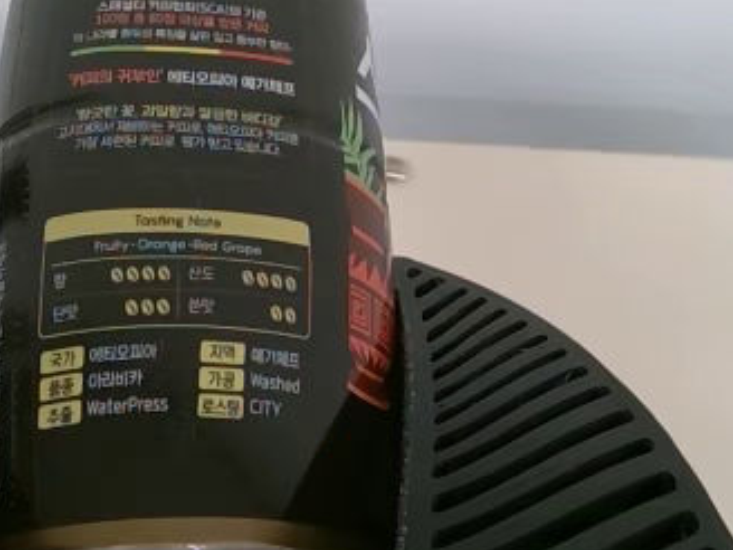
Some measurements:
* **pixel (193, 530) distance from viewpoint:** 9 cm
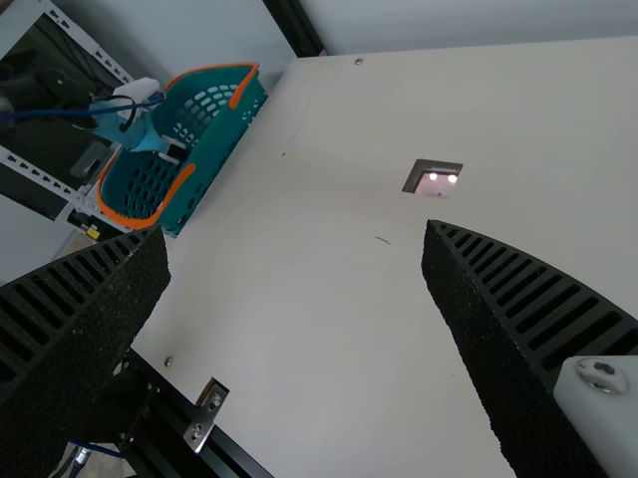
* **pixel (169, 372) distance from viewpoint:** 53 cm
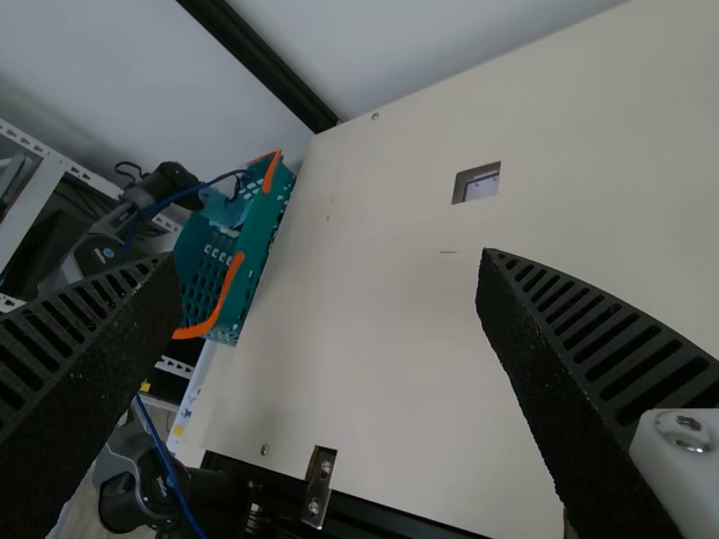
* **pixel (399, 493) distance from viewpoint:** 44 cm
